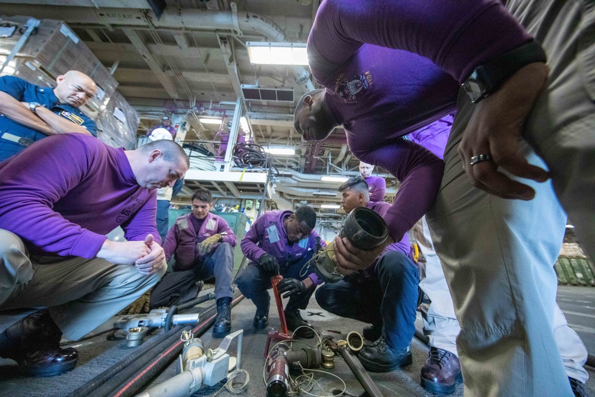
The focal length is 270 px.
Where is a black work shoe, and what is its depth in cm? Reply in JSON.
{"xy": [384, 356], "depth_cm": 132.4}
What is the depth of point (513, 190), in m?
0.555
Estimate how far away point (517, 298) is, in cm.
56.7
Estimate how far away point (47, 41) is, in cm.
283.1
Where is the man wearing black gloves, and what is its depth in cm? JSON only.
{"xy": [283, 259], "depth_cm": 218.2}
